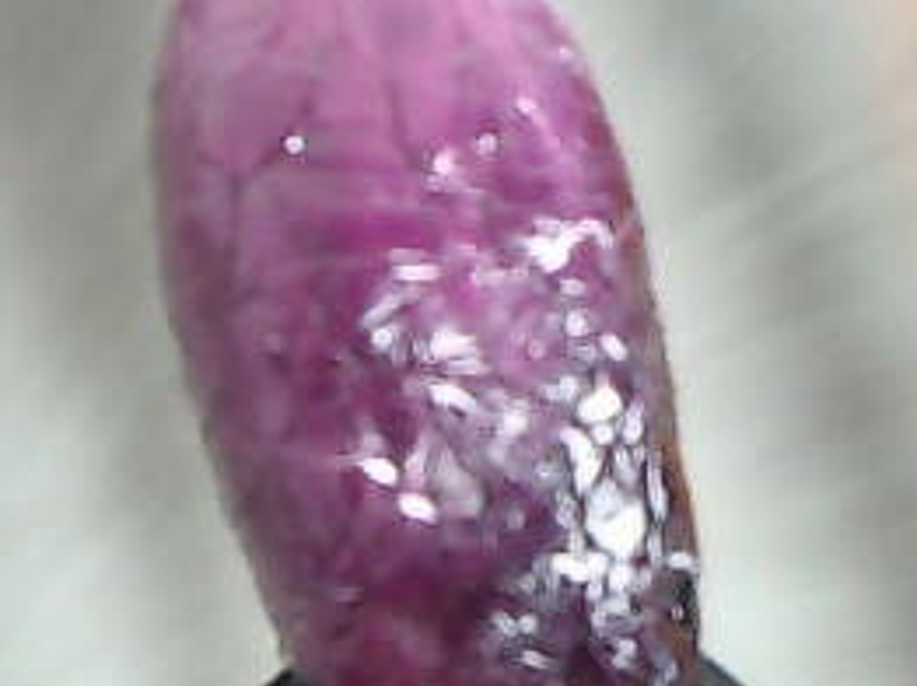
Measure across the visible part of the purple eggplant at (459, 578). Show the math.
Physical size ~ 2.9 cm
Endpoints: (270, 614), (690, 536)
Size in the image = sqrt((690 - 270)**2 + (614 - 536)**2) = 427 px
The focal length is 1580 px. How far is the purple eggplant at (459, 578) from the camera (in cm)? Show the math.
Depth = focal length * physical size / size in the image = 1580 * 2.9 / 427 = 10.7 cm
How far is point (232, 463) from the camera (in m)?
0.11
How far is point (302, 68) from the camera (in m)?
0.10
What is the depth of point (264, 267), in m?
0.10
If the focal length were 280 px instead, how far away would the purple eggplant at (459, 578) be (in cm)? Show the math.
Depth = focal length * physical size / size in the image = 280 * 2.9 / 427 = 1.9 cm
